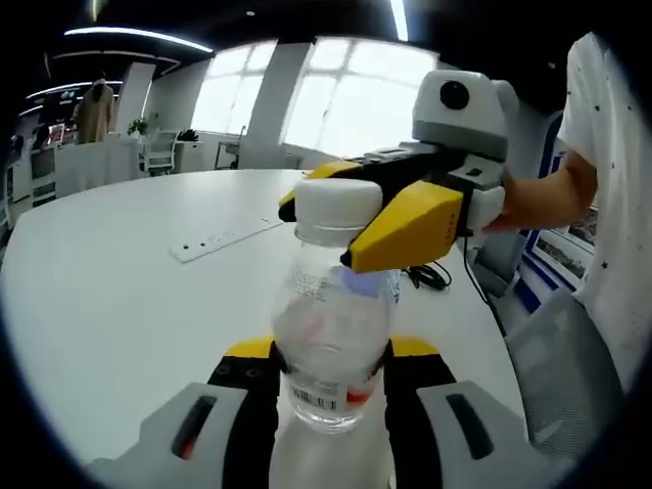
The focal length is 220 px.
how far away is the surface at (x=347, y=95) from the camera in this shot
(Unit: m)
About 2.24 m.
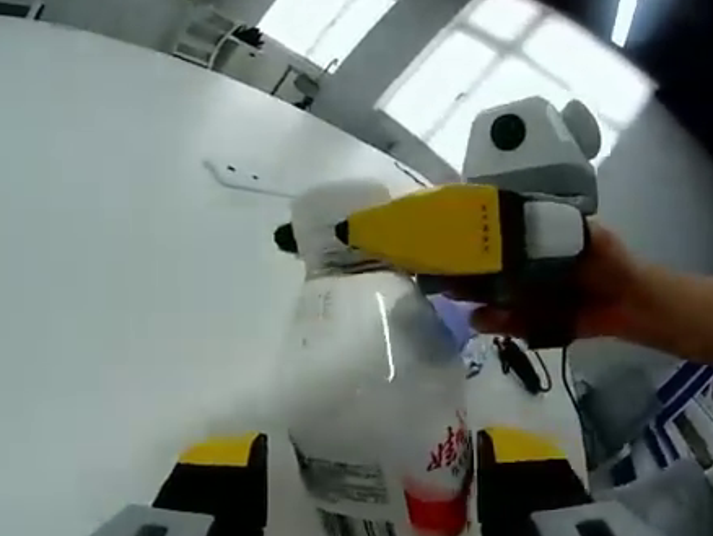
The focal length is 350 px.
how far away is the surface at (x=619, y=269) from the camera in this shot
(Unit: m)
About 0.16 m.
